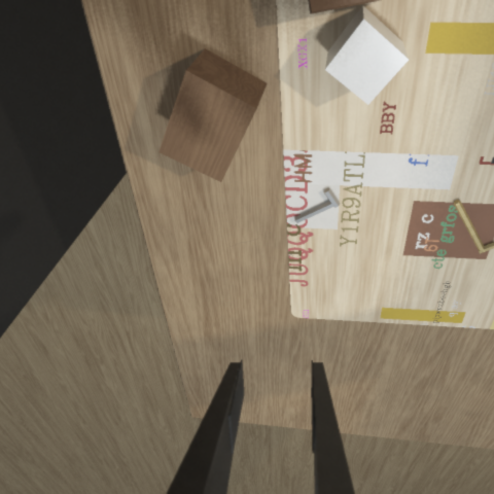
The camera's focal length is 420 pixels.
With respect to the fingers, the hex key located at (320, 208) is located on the right.
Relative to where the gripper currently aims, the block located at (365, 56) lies 1.7 inches to the right and 4.6 inches up.
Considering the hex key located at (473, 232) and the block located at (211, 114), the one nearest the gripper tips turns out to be the block.
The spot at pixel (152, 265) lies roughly 10.4 inches from the fingertips.
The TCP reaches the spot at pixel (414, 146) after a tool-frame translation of 3.4 inches to the right, 2.4 inches up and 6.4 inches forward.
